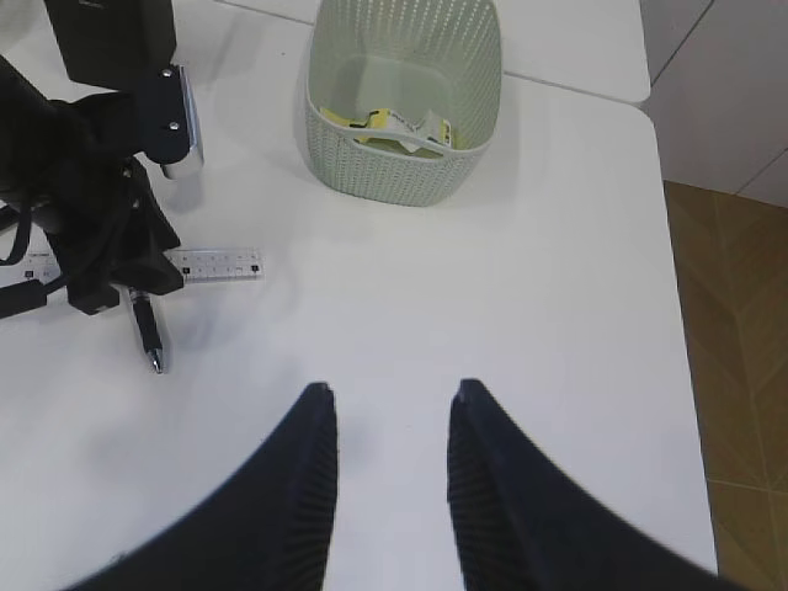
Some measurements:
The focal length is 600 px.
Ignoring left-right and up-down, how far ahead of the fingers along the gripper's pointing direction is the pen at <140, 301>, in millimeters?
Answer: 284 millimeters from the fingertips.
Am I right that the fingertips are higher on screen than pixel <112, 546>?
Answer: Yes.
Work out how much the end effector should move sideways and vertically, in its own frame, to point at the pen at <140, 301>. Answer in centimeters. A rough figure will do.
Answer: Move the gripper 17 centimeters left and 12 centimeters down.
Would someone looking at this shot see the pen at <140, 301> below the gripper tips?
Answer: No.
